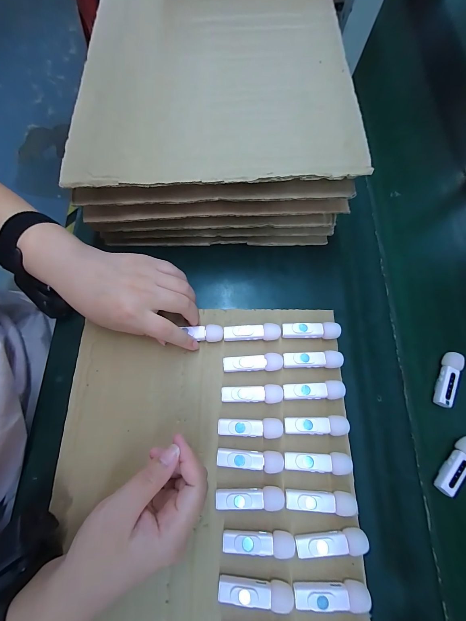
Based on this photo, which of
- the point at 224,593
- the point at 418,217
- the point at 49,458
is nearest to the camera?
the point at 224,593

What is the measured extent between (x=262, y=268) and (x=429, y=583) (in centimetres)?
36.0

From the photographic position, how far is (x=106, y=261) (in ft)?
0.817

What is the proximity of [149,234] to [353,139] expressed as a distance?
24.0 cm

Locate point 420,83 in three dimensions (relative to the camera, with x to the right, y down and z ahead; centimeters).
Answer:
(33.6, -40.3, 49.4)

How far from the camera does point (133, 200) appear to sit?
0.271 m

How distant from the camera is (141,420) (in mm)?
259

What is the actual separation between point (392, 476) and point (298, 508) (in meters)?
0.104

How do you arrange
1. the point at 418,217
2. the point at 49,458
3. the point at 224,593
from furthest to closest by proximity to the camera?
the point at 418,217 → the point at 49,458 → the point at 224,593

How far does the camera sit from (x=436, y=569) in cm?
22.4

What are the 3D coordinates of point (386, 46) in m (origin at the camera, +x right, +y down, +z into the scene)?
(0.329, -0.565, 0.599)

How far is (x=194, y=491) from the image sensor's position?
17.7 centimetres

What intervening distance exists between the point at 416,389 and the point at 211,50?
466mm

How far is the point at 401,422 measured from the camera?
0.894 ft

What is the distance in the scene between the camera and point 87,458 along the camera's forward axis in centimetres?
24.4

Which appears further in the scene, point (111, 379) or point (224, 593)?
point (111, 379)

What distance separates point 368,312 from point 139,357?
28.0 cm

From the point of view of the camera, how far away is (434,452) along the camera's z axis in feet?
0.873

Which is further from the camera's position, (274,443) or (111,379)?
(111,379)

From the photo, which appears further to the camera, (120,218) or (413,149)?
(413,149)

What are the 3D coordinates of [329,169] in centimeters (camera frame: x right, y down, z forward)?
(9.1, -13.1, 25.1)

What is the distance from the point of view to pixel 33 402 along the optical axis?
286 millimetres

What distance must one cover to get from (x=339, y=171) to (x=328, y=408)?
23.5cm
